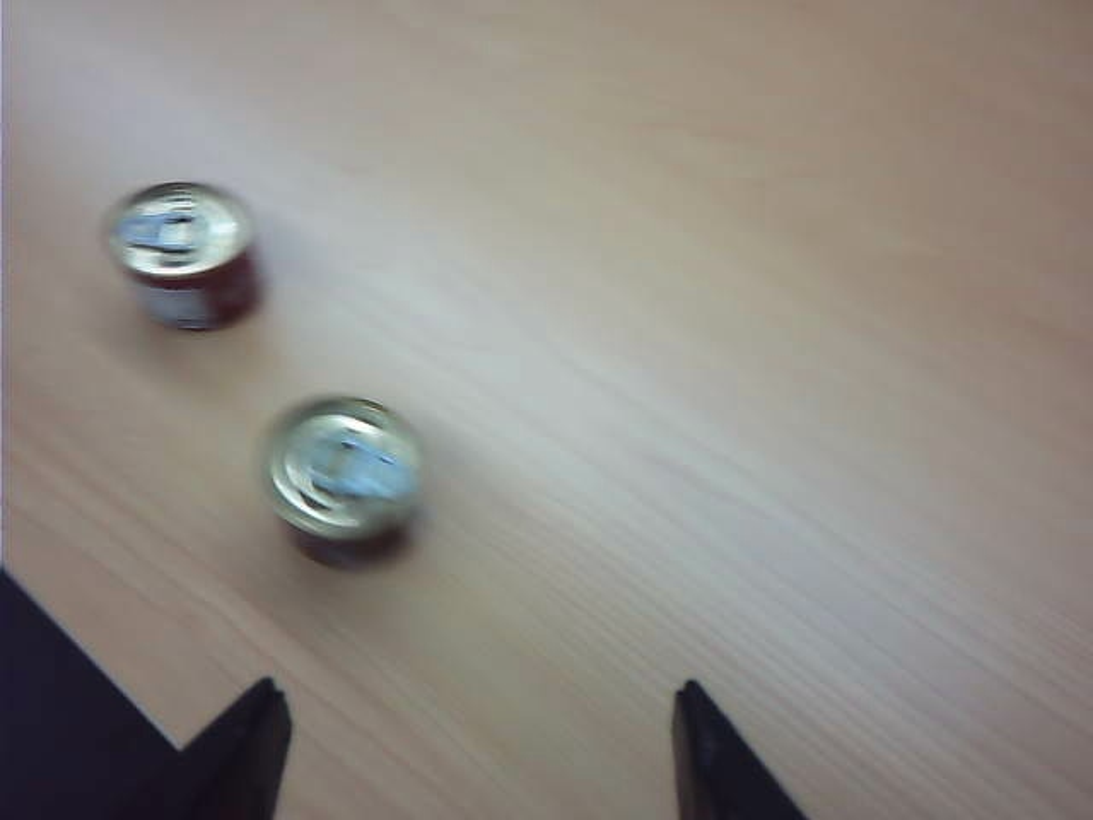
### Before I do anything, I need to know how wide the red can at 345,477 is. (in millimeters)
approx. 52 mm

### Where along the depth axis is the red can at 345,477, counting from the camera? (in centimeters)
approx. 26.4 cm

